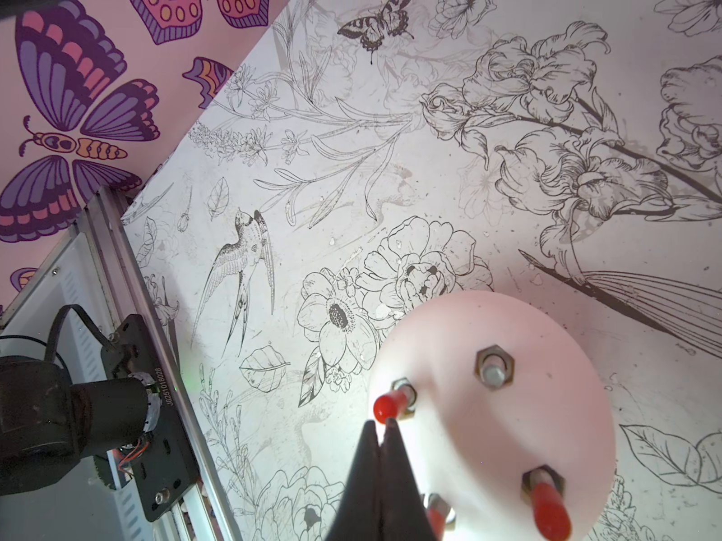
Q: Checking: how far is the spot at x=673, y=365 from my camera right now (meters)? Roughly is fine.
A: 0.17 meters.
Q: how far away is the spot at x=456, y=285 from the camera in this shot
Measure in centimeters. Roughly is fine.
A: 23 centimeters.
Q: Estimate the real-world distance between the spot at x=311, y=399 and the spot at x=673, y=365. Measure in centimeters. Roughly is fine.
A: 26 centimeters.
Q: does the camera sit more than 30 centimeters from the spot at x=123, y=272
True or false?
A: True.
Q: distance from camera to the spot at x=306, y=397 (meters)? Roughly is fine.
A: 0.27 meters.
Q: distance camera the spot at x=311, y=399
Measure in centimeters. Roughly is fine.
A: 27 centimeters.
